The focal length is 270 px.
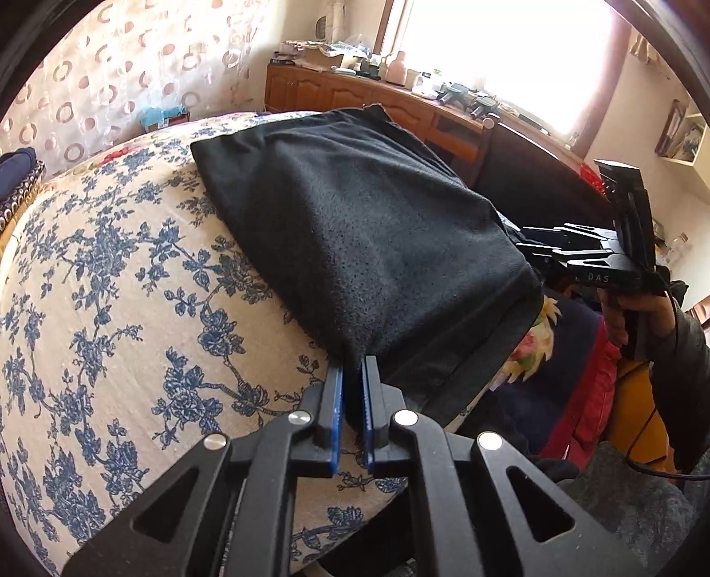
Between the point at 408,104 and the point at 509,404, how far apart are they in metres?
1.318

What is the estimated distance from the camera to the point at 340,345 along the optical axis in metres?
0.126

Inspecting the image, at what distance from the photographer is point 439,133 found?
1.068 metres

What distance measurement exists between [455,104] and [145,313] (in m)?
1.524

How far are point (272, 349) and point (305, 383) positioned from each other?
2.6cm

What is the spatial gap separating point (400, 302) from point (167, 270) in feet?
0.505

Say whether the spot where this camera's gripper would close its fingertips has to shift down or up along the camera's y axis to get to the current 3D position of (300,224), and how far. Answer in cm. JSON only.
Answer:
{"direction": "up", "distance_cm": 7.8}

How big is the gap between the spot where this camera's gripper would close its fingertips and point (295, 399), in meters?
0.033

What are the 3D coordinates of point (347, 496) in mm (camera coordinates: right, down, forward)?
(-3, 92, 100)

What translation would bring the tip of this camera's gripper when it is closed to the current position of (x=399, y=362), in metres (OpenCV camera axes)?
(0.024, 0.000, 0.006)

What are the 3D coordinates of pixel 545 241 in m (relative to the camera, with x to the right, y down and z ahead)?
(0.220, -0.062, 0.251)

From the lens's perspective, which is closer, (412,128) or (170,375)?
(170,375)

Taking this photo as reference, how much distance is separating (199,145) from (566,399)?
0.724 meters

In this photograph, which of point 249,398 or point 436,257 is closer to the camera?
point 249,398

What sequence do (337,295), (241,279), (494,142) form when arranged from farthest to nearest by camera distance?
(494,142), (241,279), (337,295)

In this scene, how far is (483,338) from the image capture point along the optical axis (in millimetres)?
160

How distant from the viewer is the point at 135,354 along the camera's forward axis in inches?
4.54

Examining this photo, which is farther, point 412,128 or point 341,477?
point 412,128

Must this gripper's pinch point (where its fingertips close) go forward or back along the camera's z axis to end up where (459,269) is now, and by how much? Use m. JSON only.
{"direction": "forward", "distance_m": 0.038}

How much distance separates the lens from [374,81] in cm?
121.4

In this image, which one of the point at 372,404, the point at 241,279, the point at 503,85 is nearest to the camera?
the point at 372,404

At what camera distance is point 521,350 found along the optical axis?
475 millimetres

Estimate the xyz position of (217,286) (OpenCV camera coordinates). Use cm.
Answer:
(-8.6, -0.6, 15.8)

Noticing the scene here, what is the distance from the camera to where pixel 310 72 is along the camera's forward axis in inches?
52.06

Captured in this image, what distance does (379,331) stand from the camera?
13.2cm

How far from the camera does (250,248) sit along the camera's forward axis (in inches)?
6.96

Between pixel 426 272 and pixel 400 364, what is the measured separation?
0.195ft
